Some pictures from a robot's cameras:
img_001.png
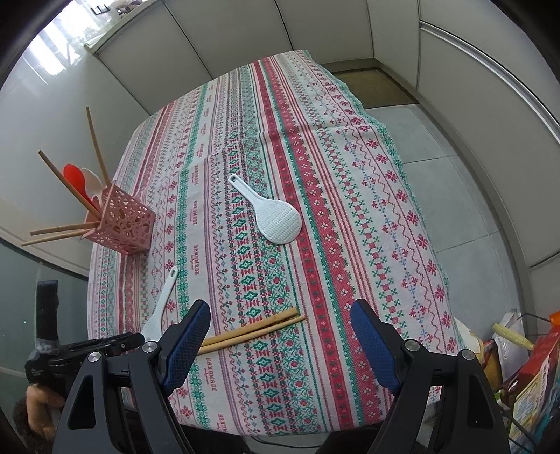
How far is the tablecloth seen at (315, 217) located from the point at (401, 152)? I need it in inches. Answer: Approx. 22.5 inches.
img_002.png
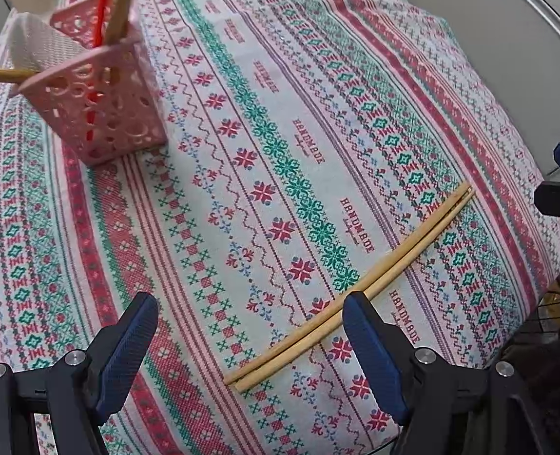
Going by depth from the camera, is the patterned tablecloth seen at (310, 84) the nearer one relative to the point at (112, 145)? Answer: No.
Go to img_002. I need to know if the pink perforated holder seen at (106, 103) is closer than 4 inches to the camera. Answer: No.
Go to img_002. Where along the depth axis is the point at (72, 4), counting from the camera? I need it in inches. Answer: Approx. 4.5 inches.
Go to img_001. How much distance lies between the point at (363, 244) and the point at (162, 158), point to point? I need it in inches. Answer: Approx. 16.7 inches.
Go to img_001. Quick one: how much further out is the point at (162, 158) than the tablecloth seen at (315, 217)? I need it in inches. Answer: Approx. 5.8 inches.
